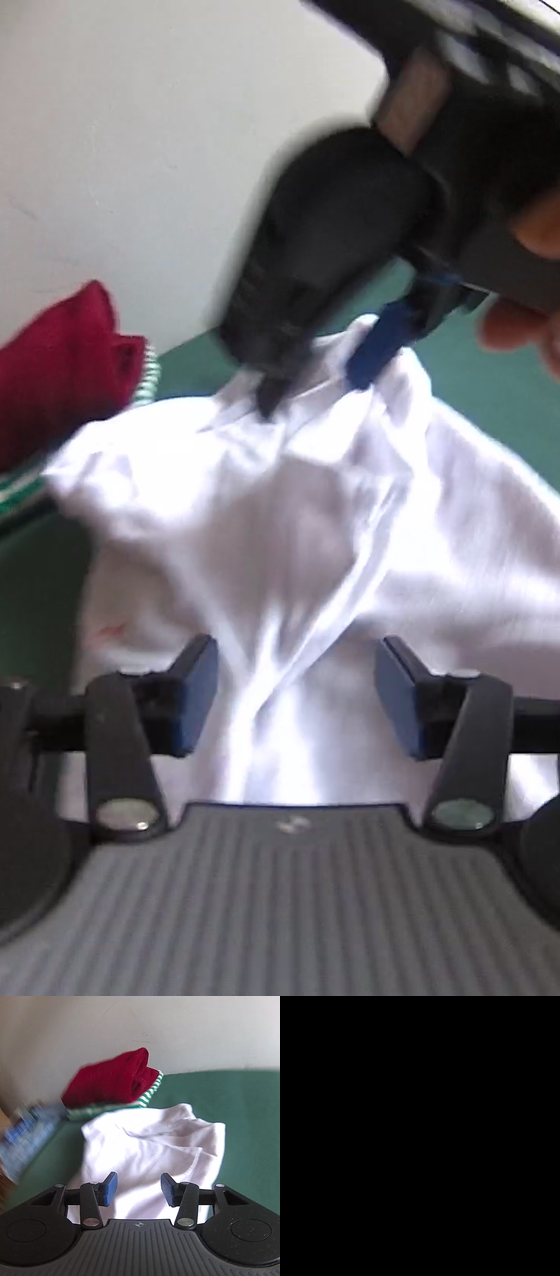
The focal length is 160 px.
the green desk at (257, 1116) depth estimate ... 24.1 cm
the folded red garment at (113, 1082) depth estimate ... 31.1 cm
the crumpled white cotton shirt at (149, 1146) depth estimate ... 25.4 cm
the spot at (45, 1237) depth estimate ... 4.3 cm
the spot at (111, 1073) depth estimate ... 31.4 cm
